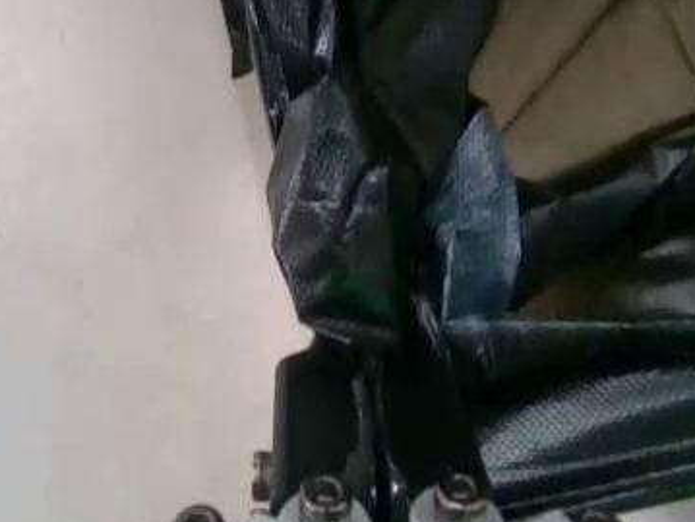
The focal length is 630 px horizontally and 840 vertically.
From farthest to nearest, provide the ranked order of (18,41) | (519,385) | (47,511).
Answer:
(47,511) → (18,41) → (519,385)

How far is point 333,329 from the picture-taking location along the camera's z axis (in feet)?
0.387

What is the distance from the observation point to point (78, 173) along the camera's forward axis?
1.228ft

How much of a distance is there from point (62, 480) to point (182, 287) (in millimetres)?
138

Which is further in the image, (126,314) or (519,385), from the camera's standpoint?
(126,314)

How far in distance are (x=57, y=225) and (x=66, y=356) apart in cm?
6.8

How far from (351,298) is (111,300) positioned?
0.324m

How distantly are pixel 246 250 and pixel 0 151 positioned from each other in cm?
15.5

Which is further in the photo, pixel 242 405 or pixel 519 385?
pixel 242 405

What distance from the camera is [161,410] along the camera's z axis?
0.427 metres

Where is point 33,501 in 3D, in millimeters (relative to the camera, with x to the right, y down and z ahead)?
(-222, 128, 416)

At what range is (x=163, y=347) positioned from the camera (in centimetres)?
41.7

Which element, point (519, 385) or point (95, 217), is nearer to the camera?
point (519, 385)

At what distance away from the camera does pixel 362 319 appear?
11.6 centimetres

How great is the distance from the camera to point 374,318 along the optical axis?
4.56 inches

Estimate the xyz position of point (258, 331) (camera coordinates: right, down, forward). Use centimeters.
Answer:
(-6.3, 3.8, 43.4)

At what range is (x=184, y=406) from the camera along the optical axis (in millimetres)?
432

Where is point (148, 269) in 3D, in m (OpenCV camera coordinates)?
(-0.131, 0.005, 0.401)

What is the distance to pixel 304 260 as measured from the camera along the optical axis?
11.5 centimetres

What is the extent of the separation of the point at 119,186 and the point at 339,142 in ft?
1.007

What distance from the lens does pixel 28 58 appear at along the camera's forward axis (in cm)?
35.2

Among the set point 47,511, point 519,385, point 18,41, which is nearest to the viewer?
point 519,385

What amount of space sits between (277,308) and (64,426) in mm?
159
